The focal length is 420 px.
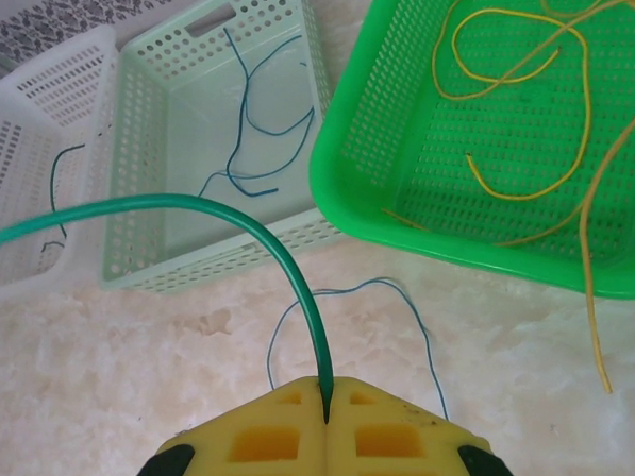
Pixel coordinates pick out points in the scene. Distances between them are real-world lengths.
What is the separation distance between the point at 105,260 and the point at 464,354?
0.342m

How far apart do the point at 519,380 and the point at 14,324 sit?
625 millimetres

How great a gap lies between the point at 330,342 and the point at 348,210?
133 millimetres

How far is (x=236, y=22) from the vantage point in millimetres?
520

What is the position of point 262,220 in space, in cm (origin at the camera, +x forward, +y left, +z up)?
(44.8, 5.9, 1.9)

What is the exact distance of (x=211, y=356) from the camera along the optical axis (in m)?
0.418

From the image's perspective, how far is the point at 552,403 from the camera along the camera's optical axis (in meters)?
0.283

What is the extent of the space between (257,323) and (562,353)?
10.22 inches

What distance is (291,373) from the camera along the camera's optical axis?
1.228 ft

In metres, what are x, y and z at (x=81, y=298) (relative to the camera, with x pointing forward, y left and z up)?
(0.532, 0.300, -0.076)

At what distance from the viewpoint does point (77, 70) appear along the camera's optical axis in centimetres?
58.8

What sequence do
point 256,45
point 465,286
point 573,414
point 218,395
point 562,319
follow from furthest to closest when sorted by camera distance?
1. point 256,45
2. point 218,395
3. point 465,286
4. point 562,319
5. point 573,414

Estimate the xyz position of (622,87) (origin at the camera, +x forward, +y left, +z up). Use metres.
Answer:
(0.330, -0.246, 0.122)

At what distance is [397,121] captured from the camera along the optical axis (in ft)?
1.251

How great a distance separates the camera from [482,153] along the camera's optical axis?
36.4 centimetres

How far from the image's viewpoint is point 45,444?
18.58 inches

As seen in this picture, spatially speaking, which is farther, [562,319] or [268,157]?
[268,157]

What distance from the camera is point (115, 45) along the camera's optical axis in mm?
515

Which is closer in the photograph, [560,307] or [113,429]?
[560,307]

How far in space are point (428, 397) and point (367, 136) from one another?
216mm

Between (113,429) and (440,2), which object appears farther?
(113,429)

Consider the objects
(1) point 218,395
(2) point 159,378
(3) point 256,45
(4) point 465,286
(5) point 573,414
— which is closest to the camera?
(5) point 573,414

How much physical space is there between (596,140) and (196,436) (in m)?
0.369
